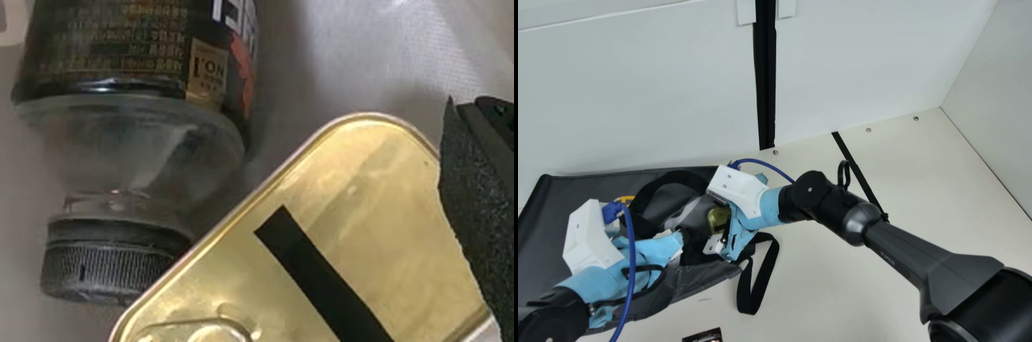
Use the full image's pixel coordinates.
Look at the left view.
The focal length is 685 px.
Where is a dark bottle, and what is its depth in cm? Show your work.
Pixel: (136, 61)
Opposite edges: (12, 88), (249, 126)
Size in pixels = √((249 − 12)² + (126 − 88)²) = 240 px
Physical size ≈ 6.6 cm
Depth = focal length × physical size ÷ size in pixels = 685 × 6.6 ÷ 240 = 18.8 cm
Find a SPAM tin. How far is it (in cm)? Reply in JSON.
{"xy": [335, 269], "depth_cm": 17.0}
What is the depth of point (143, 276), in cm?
17.5
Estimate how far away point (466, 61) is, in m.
0.236
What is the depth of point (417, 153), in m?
0.179
